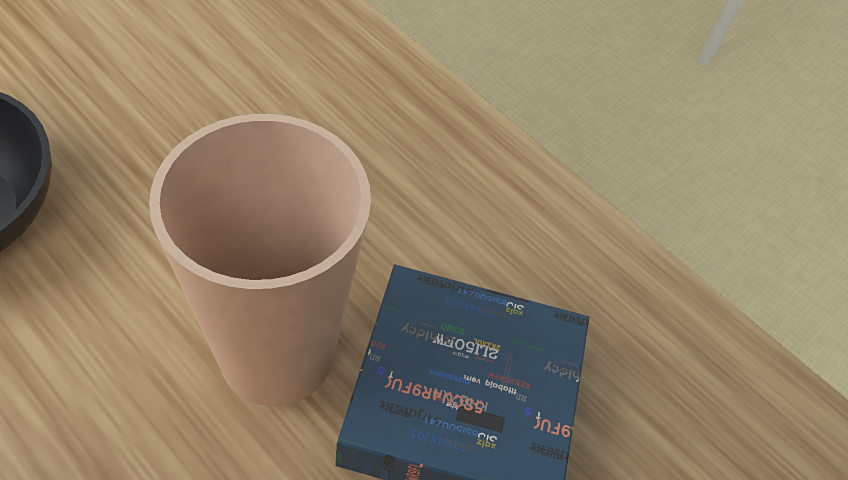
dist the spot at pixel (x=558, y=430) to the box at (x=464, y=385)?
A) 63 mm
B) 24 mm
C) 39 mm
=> C) 39 mm
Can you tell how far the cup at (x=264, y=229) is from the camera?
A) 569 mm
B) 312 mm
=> B) 312 mm
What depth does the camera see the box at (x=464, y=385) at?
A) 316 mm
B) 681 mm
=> A) 316 mm
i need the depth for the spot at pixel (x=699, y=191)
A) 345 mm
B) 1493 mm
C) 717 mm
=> B) 1493 mm
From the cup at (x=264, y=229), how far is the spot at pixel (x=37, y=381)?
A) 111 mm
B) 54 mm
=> A) 111 mm
